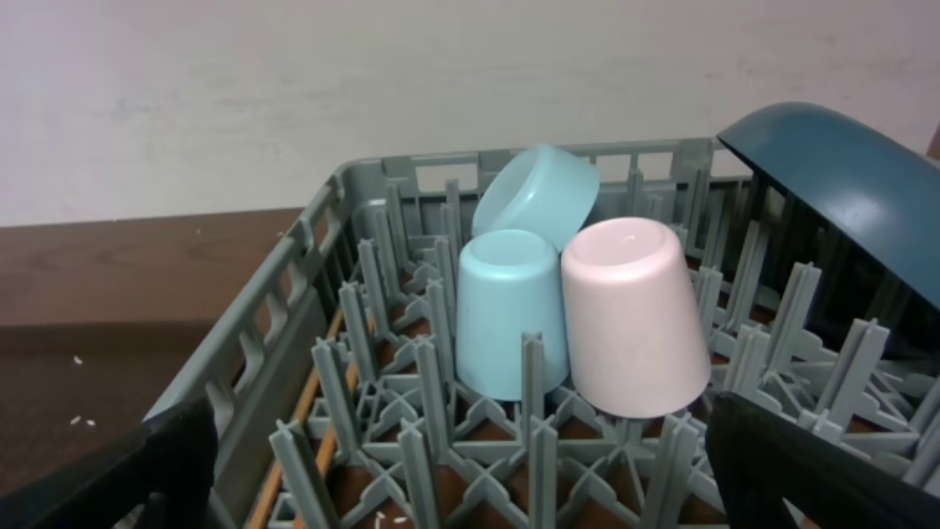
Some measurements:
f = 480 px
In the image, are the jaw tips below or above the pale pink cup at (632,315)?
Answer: The jaw tips appear below the pale pink cup at (632,315) in the image.
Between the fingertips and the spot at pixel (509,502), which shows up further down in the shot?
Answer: The spot at pixel (509,502) is further down in the shot.
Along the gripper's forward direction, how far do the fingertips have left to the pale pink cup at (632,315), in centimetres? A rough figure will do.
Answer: 12 centimetres or so.
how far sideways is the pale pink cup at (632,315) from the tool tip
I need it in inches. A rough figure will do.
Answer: About 3 inches right, I think.
